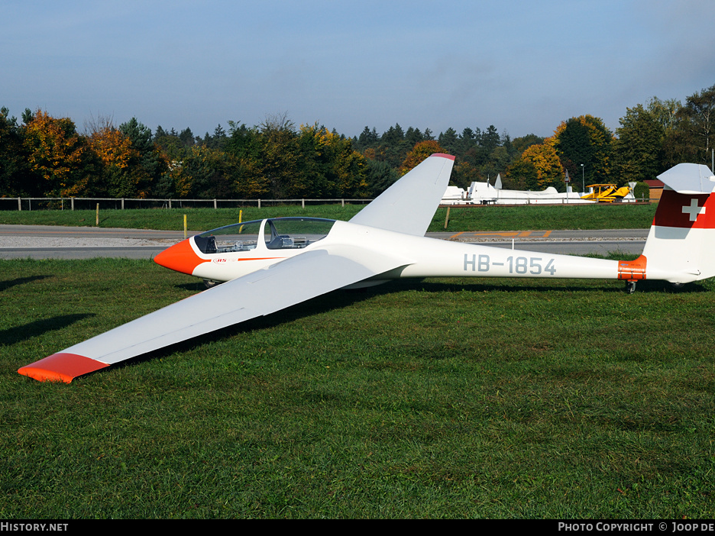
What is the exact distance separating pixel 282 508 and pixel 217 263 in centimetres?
817

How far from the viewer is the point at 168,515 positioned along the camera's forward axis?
3.88m

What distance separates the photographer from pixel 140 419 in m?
5.51

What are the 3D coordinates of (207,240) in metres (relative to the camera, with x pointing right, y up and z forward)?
(-2.97, 0.55, 11.83)

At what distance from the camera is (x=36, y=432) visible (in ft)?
17.1

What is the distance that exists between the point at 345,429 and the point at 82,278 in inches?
458

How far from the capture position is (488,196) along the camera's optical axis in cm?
6656

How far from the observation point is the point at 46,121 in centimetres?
5421

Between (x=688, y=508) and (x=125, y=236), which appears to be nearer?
(x=688, y=508)

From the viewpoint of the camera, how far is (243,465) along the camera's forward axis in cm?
452

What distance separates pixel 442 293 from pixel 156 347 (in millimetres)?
6691

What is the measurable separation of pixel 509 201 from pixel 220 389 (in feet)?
224

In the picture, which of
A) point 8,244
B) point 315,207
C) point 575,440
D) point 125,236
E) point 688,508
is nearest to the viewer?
point 688,508

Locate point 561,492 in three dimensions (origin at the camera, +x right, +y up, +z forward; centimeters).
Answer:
(137, -151, 398)

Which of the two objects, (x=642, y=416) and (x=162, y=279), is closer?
(x=642, y=416)

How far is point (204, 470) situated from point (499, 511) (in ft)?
7.11

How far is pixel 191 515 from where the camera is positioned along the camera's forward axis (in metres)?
3.86

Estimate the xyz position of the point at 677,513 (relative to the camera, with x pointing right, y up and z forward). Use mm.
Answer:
(2002, -1538, 3687)

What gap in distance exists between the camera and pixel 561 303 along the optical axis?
34.4 ft

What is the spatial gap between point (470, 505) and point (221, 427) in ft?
7.90

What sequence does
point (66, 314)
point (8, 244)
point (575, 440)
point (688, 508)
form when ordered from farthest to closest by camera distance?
point (8, 244)
point (66, 314)
point (575, 440)
point (688, 508)

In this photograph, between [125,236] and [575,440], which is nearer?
[575,440]

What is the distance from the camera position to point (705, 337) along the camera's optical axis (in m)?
7.82
